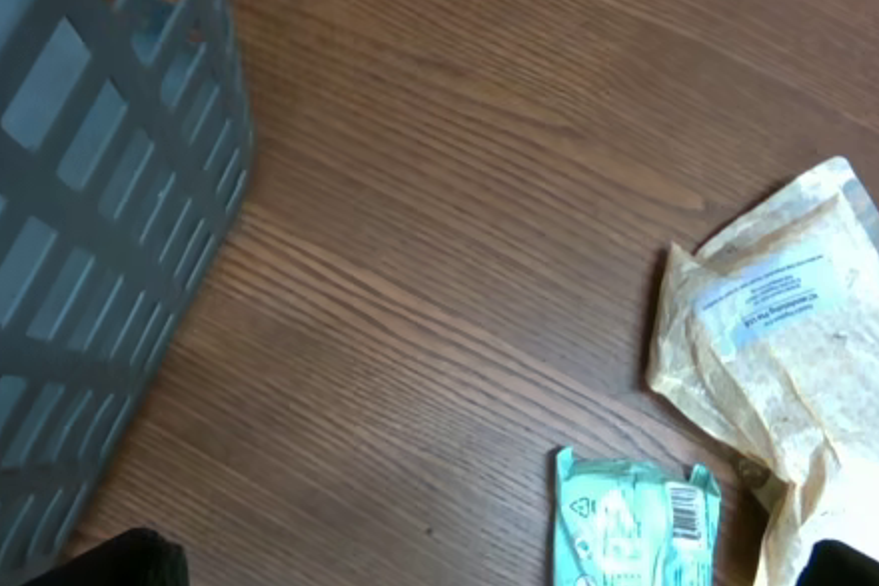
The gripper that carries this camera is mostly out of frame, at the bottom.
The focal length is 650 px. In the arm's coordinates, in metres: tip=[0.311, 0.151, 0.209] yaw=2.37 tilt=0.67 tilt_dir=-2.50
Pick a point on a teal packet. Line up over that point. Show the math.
Teal packet: pixel (634, 535)
Going straight down, the gripper lands at: (425, 502)
Error right in the image ~ 0.093 m
Error up in the image ~ -0.013 m
Image right, in the arm's axes = (cos(yaw), sin(yaw)) = (cos(2.37), sin(2.37)) = (-0.717, 0.697)
Image up, in the arm's axes = (-sin(yaw), cos(yaw)) = (-0.697, -0.717)
Move = error right * image right + error up * image up = 0.093 * (-0.717, 0.697) + (-0.013) * (-0.697, -0.717) = (-0.058, 0.074) m
Goal = tip + move = (0.311, 0.151) + (-0.058, 0.074) = (0.253, 0.225) m
Distance to move = sqrt((-0.058)**2 + 0.074**2) = 0.094 m
Lined up before moving (within 0.02 m)? 0.094 >= 0.02, so no
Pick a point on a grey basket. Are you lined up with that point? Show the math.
Grey basket: pixel (48, 115)
Going straight down, the gripper lands at: (425, 502)
Error right in the image ~ -0.091 m
Error up in the image ~ 0.089 m
Image right, in the arm's axes = (cos(yaw), sin(yaw)) = (cos(2.37), sin(2.37)) = (-0.717, 0.697)
Image up, in the arm's axes = (-sin(yaw), cos(yaw)) = (-0.697, -0.717)
Move = error right * image right + error up * image up = -0.091 * (-0.717, 0.697) + 0.089 * (-0.697, -0.717) = (0.003, -0.127) m
Goal = tip + move = (0.311, 0.151) + (0.003, -0.127) = (0.314, 0.024) m
Distance to move = sqrt(0.003**2 + (-0.127)**2) = 0.127 m
Lined up (within 0.02 m)? 0.127 >= 0.02, so no
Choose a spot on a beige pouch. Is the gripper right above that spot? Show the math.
Beige pouch: pixel (812, 361)
Going straight down, the gripper lands at: (425, 502)
Error right in the image ~ 0.169 m
Error up in the image ~ 0.064 m
Image right, in the arm's axes = (cos(yaw), sin(yaw)) = (cos(2.37), sin(2.37)) = (-0.717, 0.697)
Image up, in the arm's axes = (-sin(yaw), cos(yaw)) = (-0.697, -0.717)
Move = error right * image right + error up * image up = 0.169 * (-0.717, 0.697) + 0.064 * (-0.697, -0.717) = (-0.166, 0.072) m
Goal = tip + move = (0.311, 0.151) + (-0.166, 0.072) = (0.145, 0.223) m
Distance to move = sqrt((-0.166)**2 + 0.072**2) = 0.181 m
Lined up (within 0.02 m)? 0.181 >= 0.02, so no
